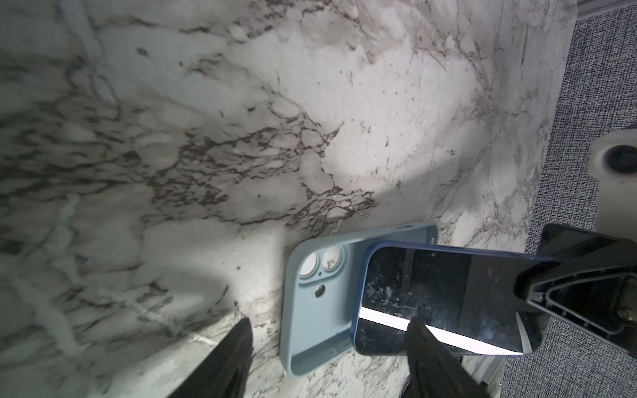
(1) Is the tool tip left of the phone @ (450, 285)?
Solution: yes
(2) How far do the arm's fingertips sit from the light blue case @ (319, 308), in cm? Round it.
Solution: roughly 4 centimeters
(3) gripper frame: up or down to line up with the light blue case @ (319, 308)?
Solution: Go down.
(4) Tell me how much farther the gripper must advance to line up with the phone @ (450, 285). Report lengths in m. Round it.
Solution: I'd say 0.05 meters.
